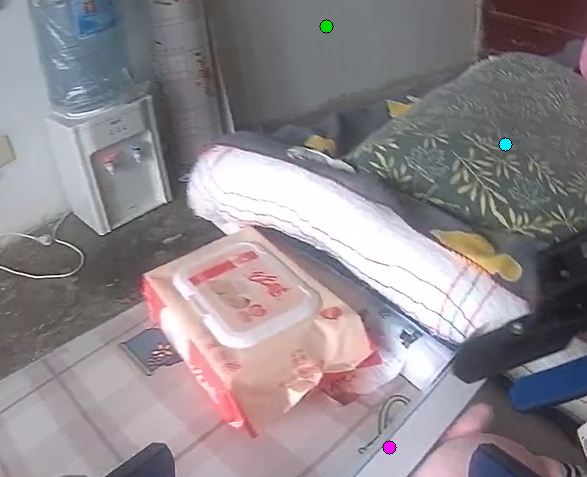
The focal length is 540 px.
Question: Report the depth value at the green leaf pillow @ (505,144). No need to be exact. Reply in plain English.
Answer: Relative to the camera, the green leaf pillow @ (505,144) sits at a depth of 443 mm.

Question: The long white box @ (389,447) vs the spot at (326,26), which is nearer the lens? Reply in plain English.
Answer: Between the long white box @ (389,447) and the spot at (326,26), the lens is nearest to the long white box @ (389,447).

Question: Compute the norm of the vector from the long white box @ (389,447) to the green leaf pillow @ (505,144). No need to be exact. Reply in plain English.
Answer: The actual distance between the long white box @ (389,447) and the green leaf pillow @ (505,144) is close to 304 mm.

